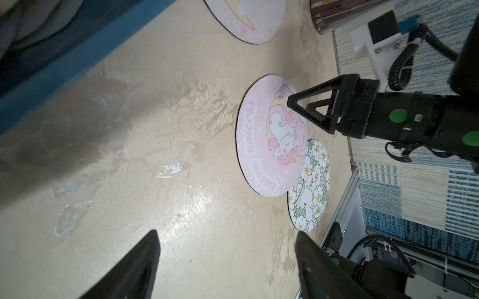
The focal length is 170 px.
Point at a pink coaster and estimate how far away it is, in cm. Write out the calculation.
Location: (272, 137)
Edge pixels: (265, 76), (277, 196)
Apparent size = √((277 − 265)² + (196 − 76)²) = 121 px
Actual size ≈ 17.2 cm
Distance from the camera = focal length × actual size / apparent size = 170 × 17.2 / 121 = 24.2 cm
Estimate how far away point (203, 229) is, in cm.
18.6
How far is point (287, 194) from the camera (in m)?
0.288
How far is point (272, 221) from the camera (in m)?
0.265
